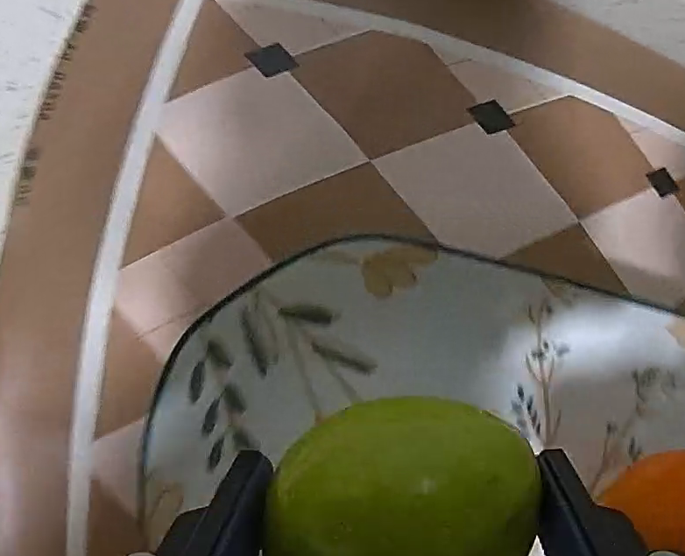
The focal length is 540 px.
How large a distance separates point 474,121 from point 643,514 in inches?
5.71

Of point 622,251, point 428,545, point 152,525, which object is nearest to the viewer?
point 428,545

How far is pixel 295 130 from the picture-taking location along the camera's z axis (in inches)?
7.11

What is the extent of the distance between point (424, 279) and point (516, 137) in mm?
73

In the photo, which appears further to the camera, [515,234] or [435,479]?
[515,234]

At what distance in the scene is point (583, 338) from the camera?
0.563ft

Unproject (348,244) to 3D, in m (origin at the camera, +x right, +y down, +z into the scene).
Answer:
(0.002, -0.009, 0.153)

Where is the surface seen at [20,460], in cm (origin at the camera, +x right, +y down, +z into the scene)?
(-12.0, 6.3, 16.3)

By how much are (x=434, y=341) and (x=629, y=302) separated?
0.068m

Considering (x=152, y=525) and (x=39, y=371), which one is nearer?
(x=152, y=525)

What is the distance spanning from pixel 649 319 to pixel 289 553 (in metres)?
0.144

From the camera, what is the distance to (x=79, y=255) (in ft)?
0.557

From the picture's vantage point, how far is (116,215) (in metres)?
0.172

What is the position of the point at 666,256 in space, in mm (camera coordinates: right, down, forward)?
(134, -11, 195)

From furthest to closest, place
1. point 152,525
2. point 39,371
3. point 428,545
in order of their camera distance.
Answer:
point 39,371
point 152,525
point 428,545

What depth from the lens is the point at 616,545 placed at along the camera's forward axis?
2.81 inches

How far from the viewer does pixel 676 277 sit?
195 mm

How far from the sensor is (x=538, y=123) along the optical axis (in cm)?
19.1

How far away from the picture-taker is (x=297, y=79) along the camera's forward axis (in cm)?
18.2

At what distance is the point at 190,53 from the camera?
0.178 metres

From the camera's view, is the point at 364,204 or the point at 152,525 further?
the point at 364,204

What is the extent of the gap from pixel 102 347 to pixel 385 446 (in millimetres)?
118

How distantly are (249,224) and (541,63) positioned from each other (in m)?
0.130
